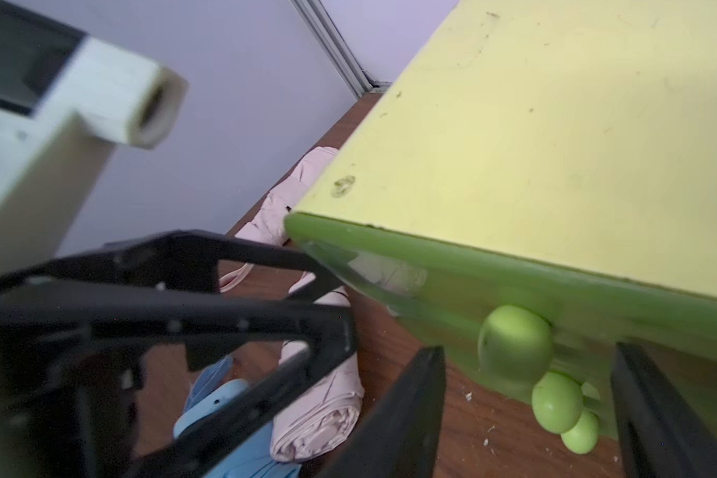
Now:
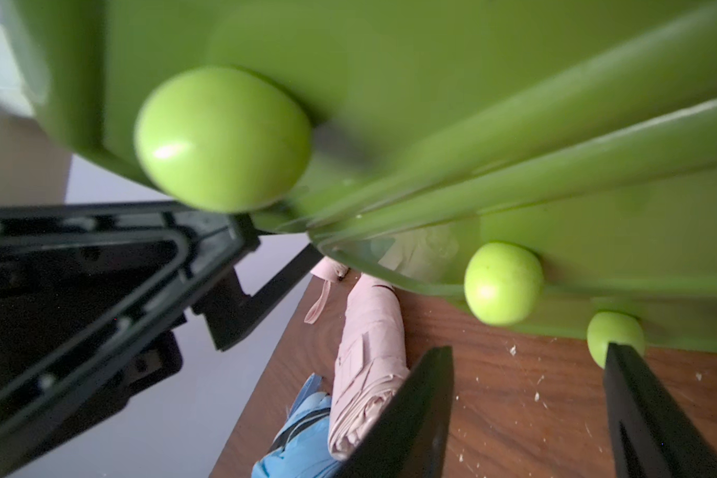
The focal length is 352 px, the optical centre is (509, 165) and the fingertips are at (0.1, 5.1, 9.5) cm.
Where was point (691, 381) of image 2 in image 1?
[611, 464]
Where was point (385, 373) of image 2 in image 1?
[347, 389]
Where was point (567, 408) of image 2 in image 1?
[512, 458]
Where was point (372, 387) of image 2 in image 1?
[334, 401]
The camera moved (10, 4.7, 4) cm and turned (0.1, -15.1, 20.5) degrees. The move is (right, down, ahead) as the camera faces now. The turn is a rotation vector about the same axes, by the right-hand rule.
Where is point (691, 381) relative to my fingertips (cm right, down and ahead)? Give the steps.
Same point in image 1: (611, 464)
Lens distortion: small, but non-square pixels can throw off triangulation
Depth by eye ≈ 15.8 cm
Right of the camera ≈ 8.2 cm
Down from the camera ≈ 9.1 cm
From the fingertips = (right, down, depth) - fingertips = (8.2, 9.1, 15.8) - (0.1, 5.1, 9.5) = (8.1, 4.0, 6.3) cm
Between the fingers? no
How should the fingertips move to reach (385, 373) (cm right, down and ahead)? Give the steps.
Same point in image 1: (347, 389)
Lens distortion: small
With the camera's turn undone = (347, 389) rotated by (-0.1, 15.1, -20.5) degrees = (529, 403)
Parallax in x = 529 - 385 = 144 px
Pixels from centre = 529 - 509 = 20 px
Depth = (focal length × move right - pixels from centre × move ahead) / parallax = (352 × 10 - 20 × 4) / 144 = (3520 - 80) / 144 = 3440 / 144 = 23.9 cm
Right of the camera ≈ -8.5 cm
Down from the camera ≈ 13.2 cm
From the fingertips = (right, down, depth) - fingertips = (-8.5, 13.2, 23.9) - (0.1, 5.1, 9.5) = (-8.6, 8.1, 14.4) cm
Between the fingers? no
